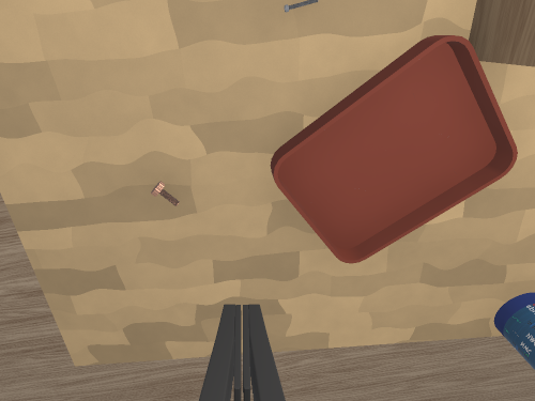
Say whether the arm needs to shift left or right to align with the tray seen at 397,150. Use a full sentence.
Relative to the end effector, the tray seen at 397,150 falls on the right.
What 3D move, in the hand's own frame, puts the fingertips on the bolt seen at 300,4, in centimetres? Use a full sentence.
Measured from the fingertips in the gripper frame, the bolt seen at 300,4 lies 4.1 centimeters to the right, 12.8 centimeters up and 17.7 centimeters forward.
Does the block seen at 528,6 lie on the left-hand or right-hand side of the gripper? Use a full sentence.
The block seen at 528,6 lies to the gripper's right.
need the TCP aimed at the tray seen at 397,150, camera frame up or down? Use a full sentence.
Per the wrist feed, pointing the jaws at the tray seen at 397,150 needs a move up.
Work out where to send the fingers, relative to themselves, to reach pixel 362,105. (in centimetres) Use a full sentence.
Your fingertips get to pixel 362,105 if you move the hand 9.9 centimeters to the right, 5.7 centimeters up and 18.2 centimeters forward.
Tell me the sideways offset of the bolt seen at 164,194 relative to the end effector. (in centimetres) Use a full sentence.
With respect to the gripper tips, the lateral displacement of the bolt seen at 164,194 is 6.9 centimeters to the left.
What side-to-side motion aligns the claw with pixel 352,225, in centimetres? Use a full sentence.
I need to move sideways to line up with pixel 352,225, and the move is 10.9 centimeters to the right.
